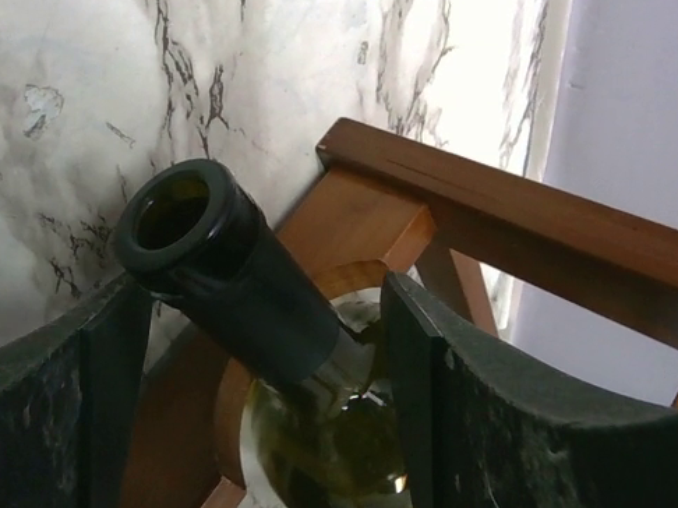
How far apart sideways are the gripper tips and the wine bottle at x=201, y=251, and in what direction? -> 1.2 cm to the left.
